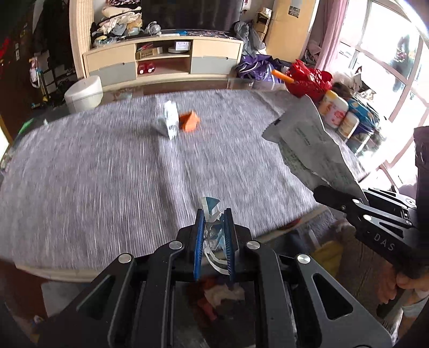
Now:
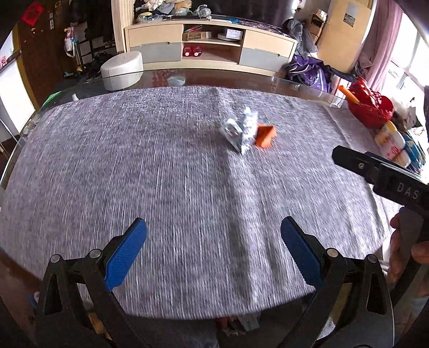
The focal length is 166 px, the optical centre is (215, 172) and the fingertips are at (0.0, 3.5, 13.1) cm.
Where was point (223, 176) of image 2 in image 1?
[155, 155]
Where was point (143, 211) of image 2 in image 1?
[99, 189]
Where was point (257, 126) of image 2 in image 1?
[179, 115]
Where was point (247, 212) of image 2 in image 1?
[173, 177]
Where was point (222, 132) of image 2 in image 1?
[154, 125]
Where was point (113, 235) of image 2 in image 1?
[79, 210]
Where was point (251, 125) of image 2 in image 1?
[171, 114]
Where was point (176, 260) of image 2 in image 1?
[121, 219]
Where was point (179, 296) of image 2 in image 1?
[125, 246]
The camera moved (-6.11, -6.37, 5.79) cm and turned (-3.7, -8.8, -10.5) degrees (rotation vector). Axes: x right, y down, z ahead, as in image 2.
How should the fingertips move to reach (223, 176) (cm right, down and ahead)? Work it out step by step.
Same point in image 1: (155, 155)
Lens distortion: small
Corrected for the turn = (155, 155) rotated by (3.7, 8.8, 10.5) degrees = (187, 137)
Parallax in y = 137 - 176 = -39 px
Pixels from centre = 137 - 172 = -35 px
Depth = (focal length × move down - pixels from centre × move ahead) / parallax = (166 × (-6.37) - (-35) × 5.79) / (-39) = (-1057.42 - (-202.65)) / (-39) = -854.77 / (-39) = 21.9 cm
Right of the camera = (x - centre x) × depth / focal length = (223 - 215) × 21.9 / 166 = 1.1 cm
Down from the camera = (y - centre y) × depth / focal length = (176 - 172) × 21.9 / 166 = 0.5 cm
From the fingertips = (right, down, depth) - fingertips = (1.1, 0.5, 21.9) - (0.0, 3.5, 13.1) = (1.1, -3.0, 8.8) cm
Between the fingers? no
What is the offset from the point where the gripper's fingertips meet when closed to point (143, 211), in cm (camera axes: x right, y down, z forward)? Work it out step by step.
Same point in image 1: (99, 189)
Lens distortion: too large to triangulate
Depth by eye ≈ 17.4 cm
Right of the camera ≈ -8.2 cm
Down from the camera ≈ 4.5 cm
From the fingertips = (right, down, depth) - fingertips = (-8.2, 4.5, 17.4) - (0.0, 3.5, 13.1) = (-8.2, 1.0, 4.3) cm
Between the fingers? no
